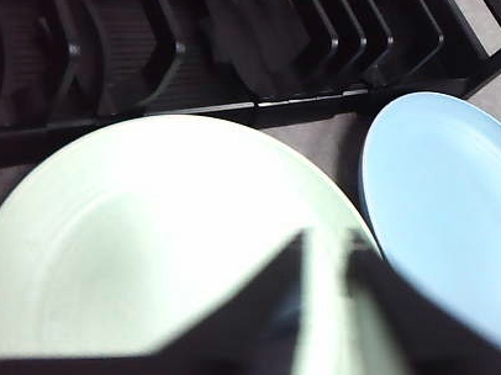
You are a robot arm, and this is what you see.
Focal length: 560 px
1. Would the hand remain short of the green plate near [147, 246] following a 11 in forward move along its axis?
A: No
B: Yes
A
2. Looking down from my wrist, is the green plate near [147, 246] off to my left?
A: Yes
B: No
A
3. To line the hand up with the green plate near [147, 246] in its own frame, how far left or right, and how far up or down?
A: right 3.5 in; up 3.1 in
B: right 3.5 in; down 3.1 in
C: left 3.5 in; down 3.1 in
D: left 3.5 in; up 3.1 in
C
